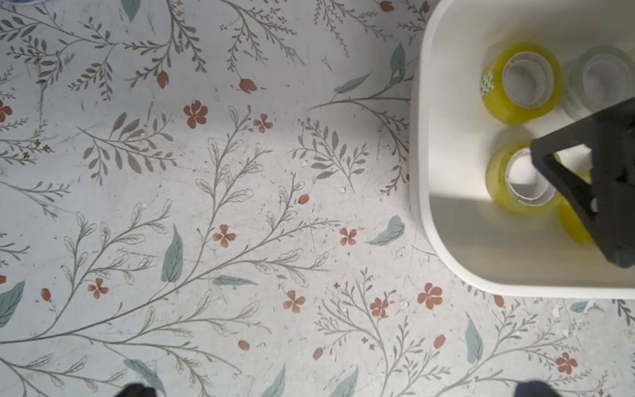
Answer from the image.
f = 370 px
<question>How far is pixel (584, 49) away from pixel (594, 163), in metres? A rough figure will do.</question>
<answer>0.15</answer>
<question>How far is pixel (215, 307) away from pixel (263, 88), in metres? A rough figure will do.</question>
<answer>0.14</answer>
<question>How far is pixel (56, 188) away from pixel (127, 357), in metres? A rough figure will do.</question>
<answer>0.11</answer>
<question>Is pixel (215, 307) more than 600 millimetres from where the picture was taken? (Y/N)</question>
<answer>N</answer>
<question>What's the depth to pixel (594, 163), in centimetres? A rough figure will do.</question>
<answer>15</answer>
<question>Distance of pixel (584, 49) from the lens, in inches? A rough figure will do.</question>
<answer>10</answer>
